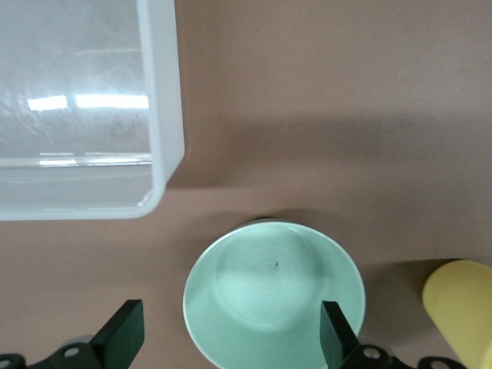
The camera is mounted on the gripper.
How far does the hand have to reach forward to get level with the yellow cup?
48 millimeters

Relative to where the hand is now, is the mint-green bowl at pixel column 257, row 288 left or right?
right

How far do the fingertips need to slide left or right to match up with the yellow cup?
right 155 millimeters

